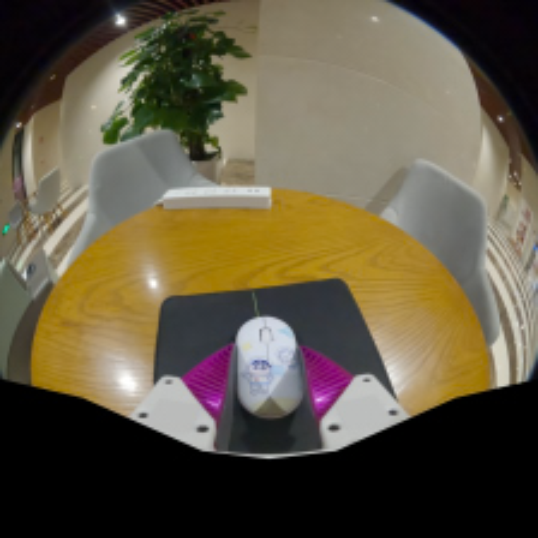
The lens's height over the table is 21.3cm.
